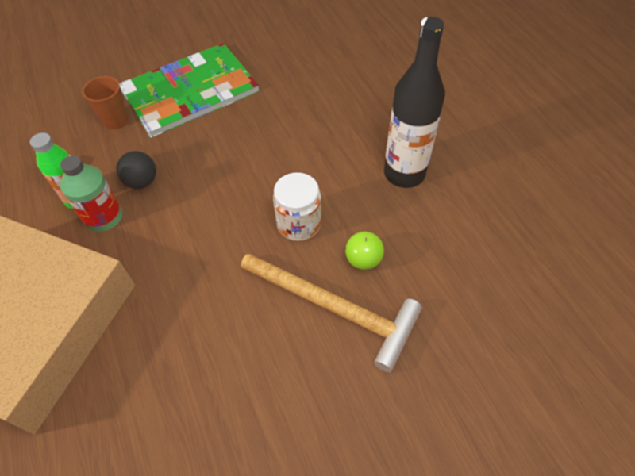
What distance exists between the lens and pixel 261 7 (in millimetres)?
1226

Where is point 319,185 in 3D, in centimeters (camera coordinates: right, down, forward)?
(0.4, -9.4, 93.0)

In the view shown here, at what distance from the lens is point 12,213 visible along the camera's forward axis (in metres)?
0.908

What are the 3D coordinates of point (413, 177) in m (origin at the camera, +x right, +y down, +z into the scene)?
(0.166, -0.105, 0.900)

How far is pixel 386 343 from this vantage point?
741 mm

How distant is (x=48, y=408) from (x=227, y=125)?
577mm

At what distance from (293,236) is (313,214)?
0.190 feet

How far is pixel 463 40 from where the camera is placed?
1.146 metres

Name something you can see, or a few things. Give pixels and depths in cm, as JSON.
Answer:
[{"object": "jar", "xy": [298, 206], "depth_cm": 78.8}, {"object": "hammer", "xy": [345, 309], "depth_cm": 77.0}]

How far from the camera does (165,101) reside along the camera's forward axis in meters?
1.034

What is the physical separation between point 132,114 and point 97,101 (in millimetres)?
99

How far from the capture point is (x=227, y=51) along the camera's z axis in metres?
1.116

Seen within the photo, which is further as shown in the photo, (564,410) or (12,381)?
(564,410)

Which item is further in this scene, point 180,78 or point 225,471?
point 180,78

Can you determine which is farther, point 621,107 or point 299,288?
point 621,107

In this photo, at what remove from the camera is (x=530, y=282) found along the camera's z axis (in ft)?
2.680

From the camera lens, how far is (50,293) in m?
0.733

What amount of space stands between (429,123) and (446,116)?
0.804 feet
